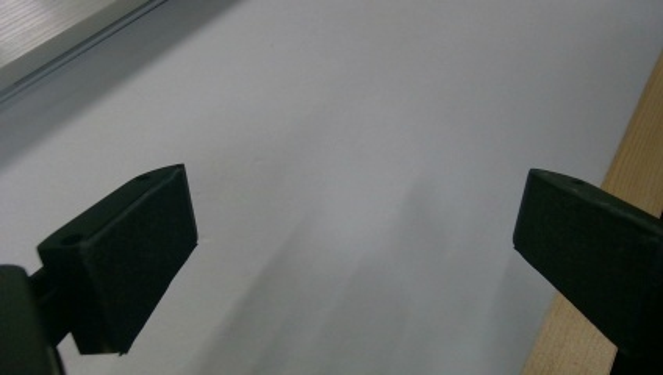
point (352,135) minus point (333,303) depth = 40mm
point (546,55) minus point (447,155) depth = 36mm
point (566,107) minus point (473,353) depth = 59mm
depth of point (605,136) = 166mm
range point (473,353) to point (546,55) = 174mm
